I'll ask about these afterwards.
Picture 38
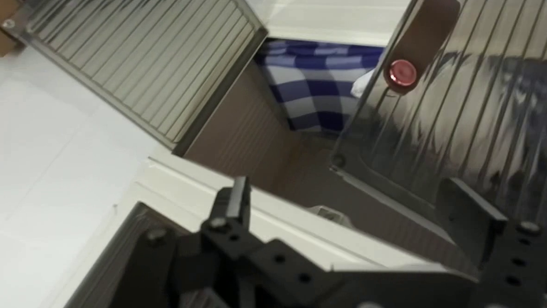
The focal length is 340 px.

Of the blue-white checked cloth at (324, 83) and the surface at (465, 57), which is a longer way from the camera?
The blue-white checked cloth at (324, 83)
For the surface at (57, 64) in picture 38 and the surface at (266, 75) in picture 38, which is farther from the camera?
The surface at (266, 75) in picture 38
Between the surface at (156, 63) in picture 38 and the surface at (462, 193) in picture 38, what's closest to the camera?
The surface at (462, 193) in picture 38
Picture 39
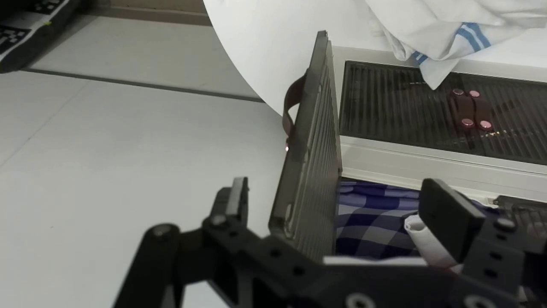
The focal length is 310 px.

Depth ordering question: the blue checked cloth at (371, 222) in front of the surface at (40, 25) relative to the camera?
Yes
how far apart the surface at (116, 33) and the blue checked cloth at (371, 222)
135.6 cm
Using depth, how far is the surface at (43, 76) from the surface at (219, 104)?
70.9 cm
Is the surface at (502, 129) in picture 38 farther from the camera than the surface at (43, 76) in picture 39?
No
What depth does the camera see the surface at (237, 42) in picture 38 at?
43.5 cm
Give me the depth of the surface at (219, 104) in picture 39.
101.2 cm
